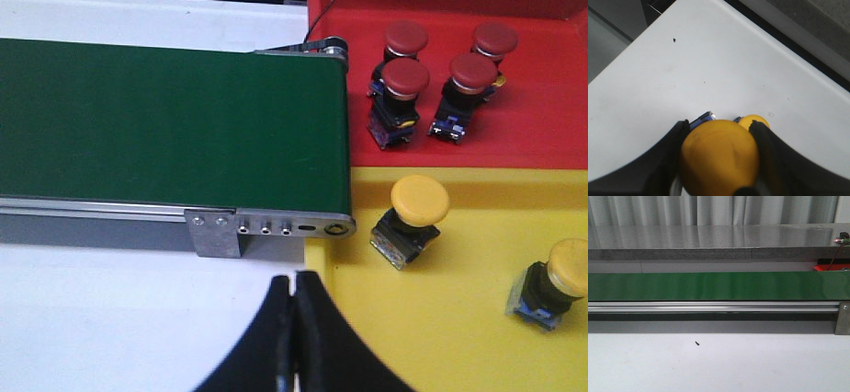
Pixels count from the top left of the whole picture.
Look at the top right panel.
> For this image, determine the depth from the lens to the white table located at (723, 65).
Roughly 31.1 centimeters from the viewpoint.
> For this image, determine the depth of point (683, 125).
Roughly 11.5 centimeters from the viewpoint.
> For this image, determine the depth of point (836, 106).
Roughly 33.0 centimeters from the viewpoint.
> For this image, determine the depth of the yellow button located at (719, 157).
Roughly 9.2 centimeters from the viewpoint.
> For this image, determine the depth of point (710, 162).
Roughly 9.1 centimeters from the viewpoint.
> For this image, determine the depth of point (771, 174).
Roughly 8.6 centimeters from the viewpoint.
